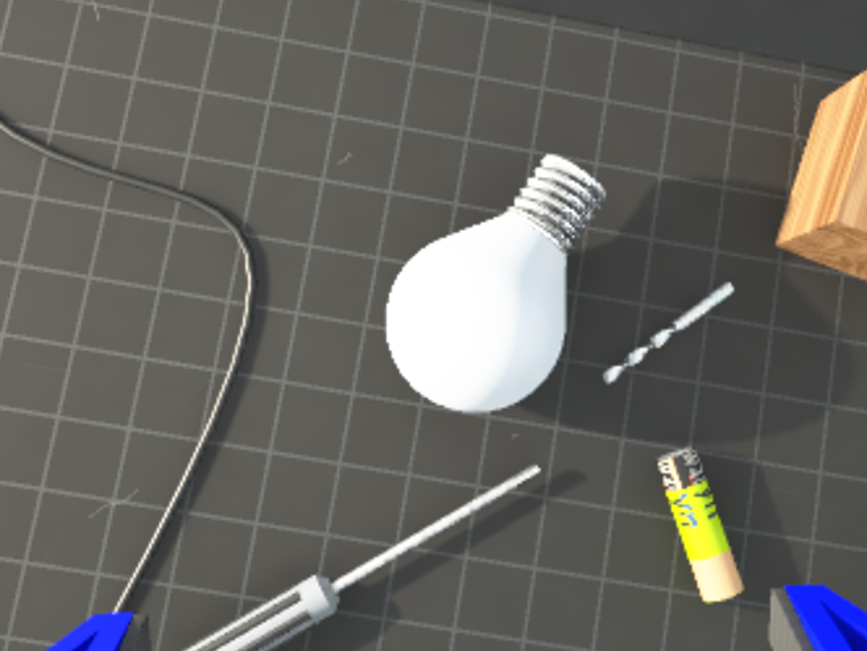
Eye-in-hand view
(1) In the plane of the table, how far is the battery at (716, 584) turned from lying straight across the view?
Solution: 72 deg
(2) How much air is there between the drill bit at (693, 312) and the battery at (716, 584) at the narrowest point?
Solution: 3.1cm
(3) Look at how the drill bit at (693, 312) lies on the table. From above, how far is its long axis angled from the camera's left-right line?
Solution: 35 deg
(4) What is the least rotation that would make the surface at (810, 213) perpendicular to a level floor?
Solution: 0 deg
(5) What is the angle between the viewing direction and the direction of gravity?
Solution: 5 deg
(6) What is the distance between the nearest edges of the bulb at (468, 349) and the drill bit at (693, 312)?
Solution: 2.8cm
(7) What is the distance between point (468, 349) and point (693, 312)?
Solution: 10.1cm
